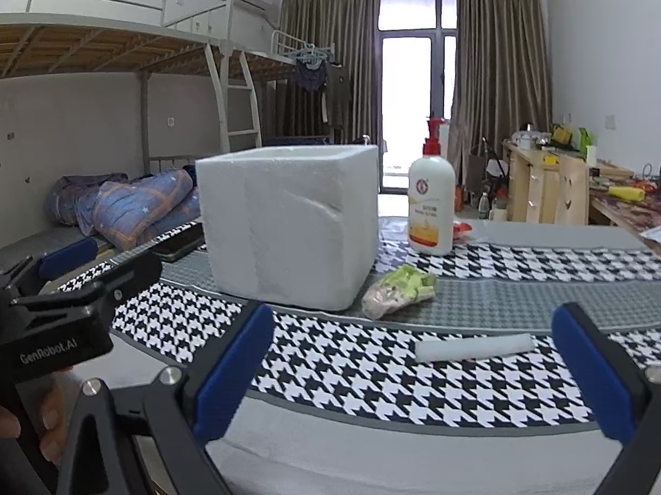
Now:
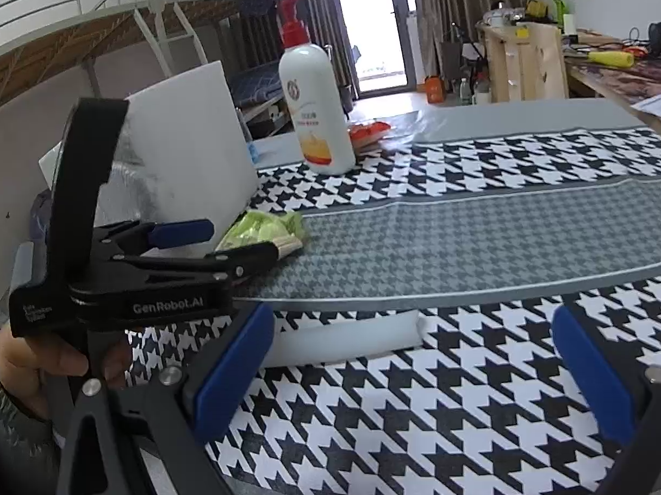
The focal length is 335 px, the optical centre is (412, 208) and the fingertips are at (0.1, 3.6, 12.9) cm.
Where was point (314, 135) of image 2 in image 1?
[429, 223]
